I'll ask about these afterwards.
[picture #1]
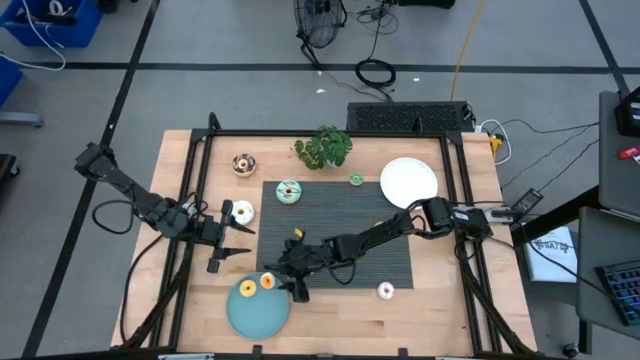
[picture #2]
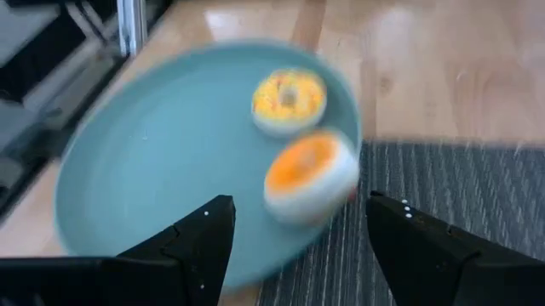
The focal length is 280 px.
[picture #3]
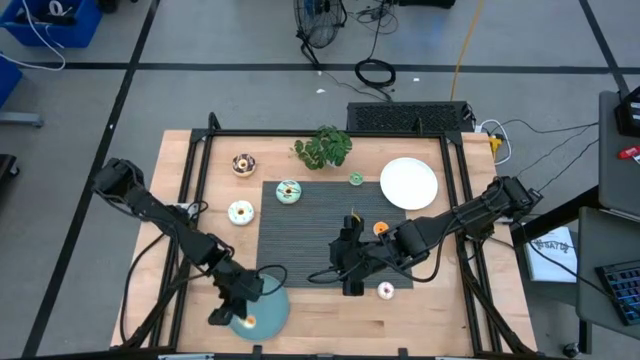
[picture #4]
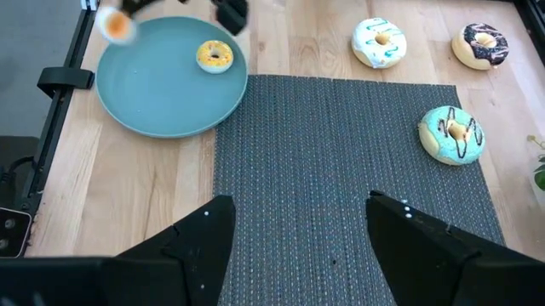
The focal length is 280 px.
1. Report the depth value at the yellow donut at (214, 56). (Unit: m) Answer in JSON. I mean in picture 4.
{"result_m": 0.37}
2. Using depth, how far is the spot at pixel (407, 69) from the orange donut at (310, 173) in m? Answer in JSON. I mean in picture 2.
{"result_m": 0.12}
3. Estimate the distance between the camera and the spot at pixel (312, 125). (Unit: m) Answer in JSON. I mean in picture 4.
{"result_m": 0.36}
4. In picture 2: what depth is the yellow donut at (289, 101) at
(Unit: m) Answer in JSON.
{"result_m": 0.17}
